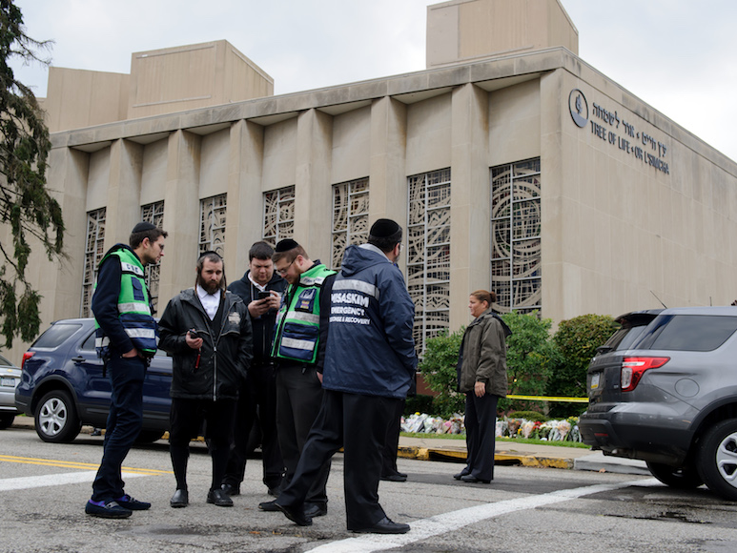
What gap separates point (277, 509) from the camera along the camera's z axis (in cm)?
565

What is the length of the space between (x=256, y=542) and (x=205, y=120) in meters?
24.7

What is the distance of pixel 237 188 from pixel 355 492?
22.6 m

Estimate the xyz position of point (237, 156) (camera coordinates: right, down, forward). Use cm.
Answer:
(-441, -404, 2679)

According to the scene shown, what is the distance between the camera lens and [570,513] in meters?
5.99

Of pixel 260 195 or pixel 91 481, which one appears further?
pixel 260 195

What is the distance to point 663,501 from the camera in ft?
22.7

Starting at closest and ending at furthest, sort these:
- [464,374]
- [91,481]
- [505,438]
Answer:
[91,481], [464,374], [505,438]

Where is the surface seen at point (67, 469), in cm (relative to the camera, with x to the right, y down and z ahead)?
(-286, 183, 750)

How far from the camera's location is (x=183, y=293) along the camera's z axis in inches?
242

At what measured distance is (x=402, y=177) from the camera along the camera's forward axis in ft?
78.6

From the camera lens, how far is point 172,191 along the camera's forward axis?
28.2 m

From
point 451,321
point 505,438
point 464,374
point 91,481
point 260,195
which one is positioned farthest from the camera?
point 260,195

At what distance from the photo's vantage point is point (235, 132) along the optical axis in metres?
27.1

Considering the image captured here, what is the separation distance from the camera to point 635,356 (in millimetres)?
7549

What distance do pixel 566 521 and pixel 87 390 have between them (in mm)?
7509

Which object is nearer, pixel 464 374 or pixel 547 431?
pixel 464 374

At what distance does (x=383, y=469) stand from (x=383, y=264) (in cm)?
336

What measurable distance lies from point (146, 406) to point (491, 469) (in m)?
4.75

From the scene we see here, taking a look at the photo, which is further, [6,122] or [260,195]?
[260,195]

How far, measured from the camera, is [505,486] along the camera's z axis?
779 cm

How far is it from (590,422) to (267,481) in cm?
332

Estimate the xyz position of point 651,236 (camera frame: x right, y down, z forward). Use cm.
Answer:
(850, -119, 2413)
